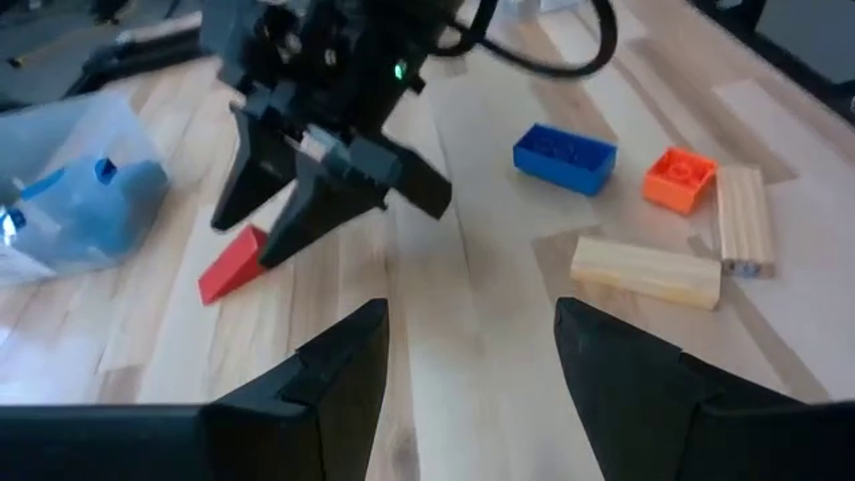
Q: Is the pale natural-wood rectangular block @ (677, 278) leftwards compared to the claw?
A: no
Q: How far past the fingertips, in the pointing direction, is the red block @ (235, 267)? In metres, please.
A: 0.184 m
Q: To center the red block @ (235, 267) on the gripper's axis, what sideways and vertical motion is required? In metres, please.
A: 0.149 m left, 0.063 m down
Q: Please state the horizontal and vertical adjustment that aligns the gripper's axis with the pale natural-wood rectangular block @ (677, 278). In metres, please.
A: 0.122 m right, 0.040 m down
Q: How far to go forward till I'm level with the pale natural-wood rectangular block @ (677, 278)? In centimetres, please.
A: 11.6 cm
